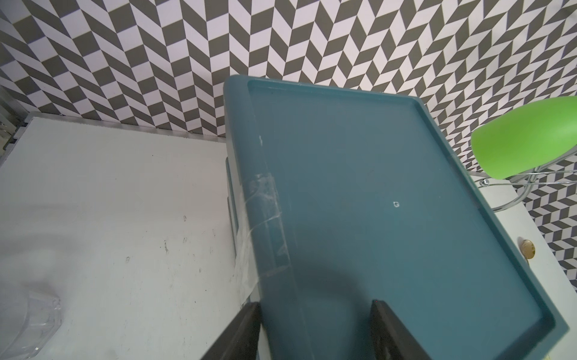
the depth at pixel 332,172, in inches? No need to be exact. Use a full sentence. The camera sees pixel 332,172 at a depth of 5 in.
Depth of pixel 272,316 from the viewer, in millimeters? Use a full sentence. The distance from the camera to pixel 272,316 is 79 mm.
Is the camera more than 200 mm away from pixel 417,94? Yes.
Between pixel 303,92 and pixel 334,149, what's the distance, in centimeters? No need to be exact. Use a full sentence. The distance of pixel 303,92 from pixel 334,149 is about 5 cm.
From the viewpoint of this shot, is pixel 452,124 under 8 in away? No.
